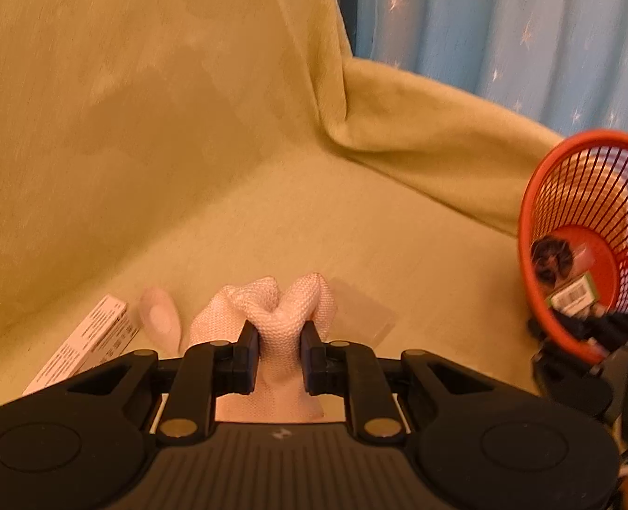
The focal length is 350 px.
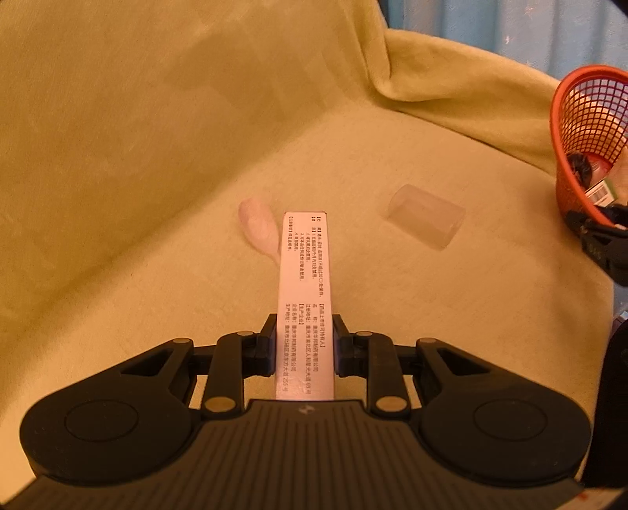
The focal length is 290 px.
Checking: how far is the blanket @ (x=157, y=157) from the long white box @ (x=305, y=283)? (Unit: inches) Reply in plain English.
My estimate is 8.5 in.

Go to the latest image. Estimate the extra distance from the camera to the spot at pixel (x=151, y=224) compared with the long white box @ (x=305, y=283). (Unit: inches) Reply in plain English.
The gap is 5.5 in.

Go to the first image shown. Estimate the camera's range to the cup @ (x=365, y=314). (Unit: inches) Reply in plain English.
That's 13.3 in.

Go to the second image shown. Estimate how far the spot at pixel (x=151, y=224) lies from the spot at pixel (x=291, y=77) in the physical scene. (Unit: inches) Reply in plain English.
Looks like 10.6 in.

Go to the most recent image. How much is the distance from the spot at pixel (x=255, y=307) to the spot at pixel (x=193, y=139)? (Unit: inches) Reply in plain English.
Approximately 7.4 in.

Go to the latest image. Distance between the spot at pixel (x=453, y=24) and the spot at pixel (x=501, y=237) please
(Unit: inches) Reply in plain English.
Best guess: 21.8 in.

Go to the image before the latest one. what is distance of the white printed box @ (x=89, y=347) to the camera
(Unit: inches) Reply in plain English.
I'd estimate 8.8 in.

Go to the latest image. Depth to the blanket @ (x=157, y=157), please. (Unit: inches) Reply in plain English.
Roughly 9.9 in.

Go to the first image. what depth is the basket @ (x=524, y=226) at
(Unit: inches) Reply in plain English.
I'd say 9.7 in.

